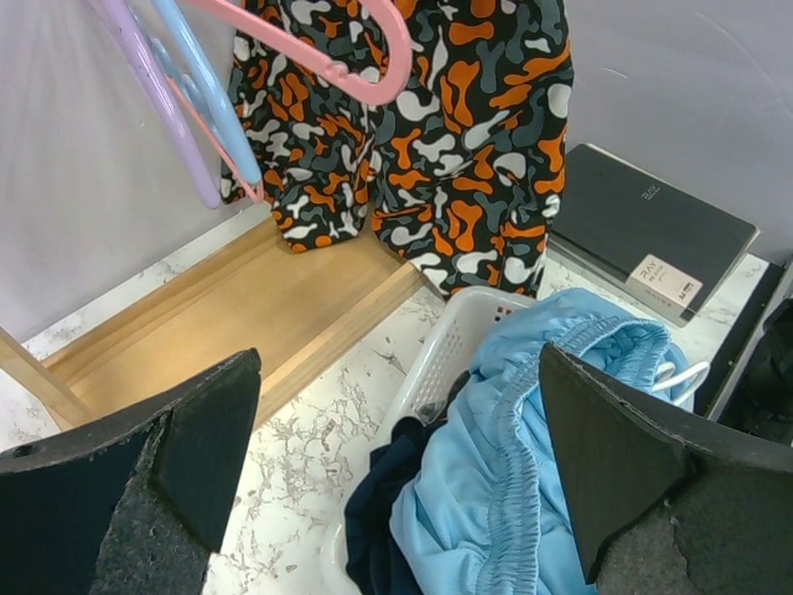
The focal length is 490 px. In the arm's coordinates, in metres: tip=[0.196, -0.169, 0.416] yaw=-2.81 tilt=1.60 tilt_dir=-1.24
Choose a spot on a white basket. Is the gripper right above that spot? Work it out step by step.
White basket: pixel (450, 347)
Where the gripper would land: (413, 555)
Gap right in the picture ≈ 0.043 m
Gap up in the picture ≈ 0.237 m
Picture right, in the arm's axes = (cos(yaw), sin(yaw)) = (cos(-2.81), sin(-2.81)) = (-0.946, -0.326)
Picture up, in the arm's axes = (-sin(yaw), cos(yaw)) = (0.326, -0.946)
Move = gap right × picture right + gap up × picture up = 0.043 × (-0.946, -0.326) + 0.237 × (0.326, -0.946) = (0.037, -0.238) m
Goal = tip + move = (0.196, -0.169) + (0.037, -0.238) = (0.233, -0.407) m
Distance to move = √(0.037² + (-0.238)²) = 0.241 m
Lined up (within 0.02 m)? 0.241 ≥ 0.02, so no
